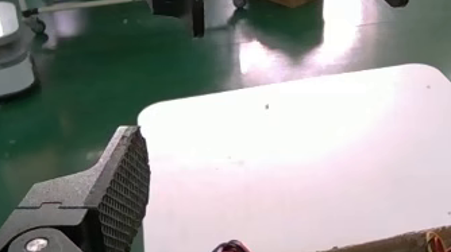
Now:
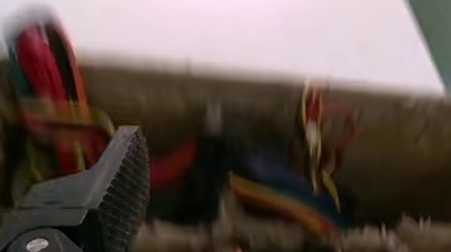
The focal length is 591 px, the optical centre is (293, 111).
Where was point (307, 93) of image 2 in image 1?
[429, 237]
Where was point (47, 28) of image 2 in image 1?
[231, 244]
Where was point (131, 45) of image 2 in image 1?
[273, 239]
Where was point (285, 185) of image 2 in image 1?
out of view
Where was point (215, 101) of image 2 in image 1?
out of view
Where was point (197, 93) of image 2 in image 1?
out of view
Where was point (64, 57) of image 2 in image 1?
out of view
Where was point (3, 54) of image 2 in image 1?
out of view
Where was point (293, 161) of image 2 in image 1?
out of view
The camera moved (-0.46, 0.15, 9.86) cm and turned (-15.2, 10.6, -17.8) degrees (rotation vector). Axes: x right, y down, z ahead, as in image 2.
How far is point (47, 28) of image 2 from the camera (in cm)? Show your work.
Match in image 1: (231, 244)
Lens distortion: small
With the camera's turn undone = (231, 244) rotated by (15.2, -10.6, 17.8) degrees = (106, 46)
Parallax in x = 106 − 47 = 59 px
Pixels from centre = 106 − 293 = -187 px
Depth = (focal length × move right − pixels from centre × move ahead) / parallax = (591 × (-0.46) − (-187) × 9.86) / 59 = (-271.86 − (-1843.82)) / 59 = 1571.96 / 59 = 26.6 cm
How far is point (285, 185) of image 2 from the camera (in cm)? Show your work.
Match in image 1: out of view, so can't triangulate
Estimated depth ≈ 28.3 cm
